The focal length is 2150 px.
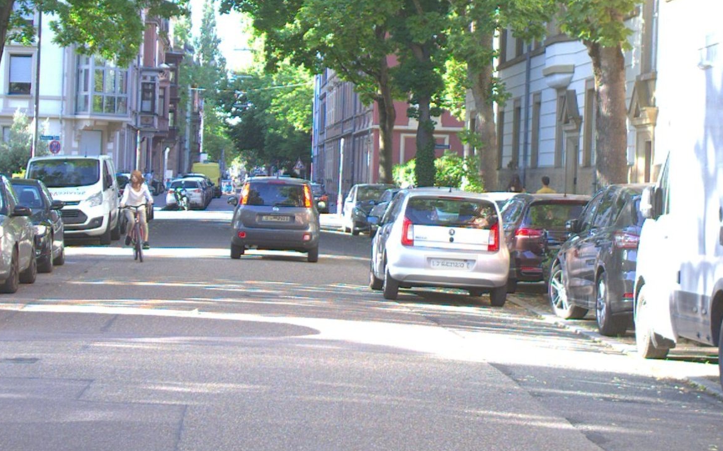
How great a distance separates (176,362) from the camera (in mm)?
16616

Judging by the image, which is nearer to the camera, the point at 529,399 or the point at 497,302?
the point at 529,399

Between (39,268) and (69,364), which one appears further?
(39,268)

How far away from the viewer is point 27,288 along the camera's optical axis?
85.8 feet

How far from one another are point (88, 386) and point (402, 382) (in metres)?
2.56

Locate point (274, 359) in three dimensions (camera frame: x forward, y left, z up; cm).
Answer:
(1741, 70, -108)

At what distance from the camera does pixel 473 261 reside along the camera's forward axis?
91.7 feet

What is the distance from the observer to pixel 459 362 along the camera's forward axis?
59.8 feet

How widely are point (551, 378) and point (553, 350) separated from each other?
3193 mm

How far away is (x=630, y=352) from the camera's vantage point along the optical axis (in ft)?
70.7

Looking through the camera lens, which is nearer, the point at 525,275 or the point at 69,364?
the point at 69,364

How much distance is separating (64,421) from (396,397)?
305cm

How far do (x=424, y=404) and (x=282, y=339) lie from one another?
5.21m

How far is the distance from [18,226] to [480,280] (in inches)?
240

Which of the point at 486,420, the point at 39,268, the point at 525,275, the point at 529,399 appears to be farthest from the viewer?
the point at 525,275

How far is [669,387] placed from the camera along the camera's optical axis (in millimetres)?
17555

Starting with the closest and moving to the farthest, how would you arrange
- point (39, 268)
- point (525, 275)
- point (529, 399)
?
point (529, 399) < point (39, 268) < point (525, 275)

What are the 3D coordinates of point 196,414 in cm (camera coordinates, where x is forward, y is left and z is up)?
(1322, 102, -116)

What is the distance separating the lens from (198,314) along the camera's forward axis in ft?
74.4

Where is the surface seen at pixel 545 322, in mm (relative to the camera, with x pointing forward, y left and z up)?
(25067, -2134, -1112)

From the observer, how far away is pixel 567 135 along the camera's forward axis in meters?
54.6

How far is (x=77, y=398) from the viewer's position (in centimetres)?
1373

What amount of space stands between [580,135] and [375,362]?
36116 mm
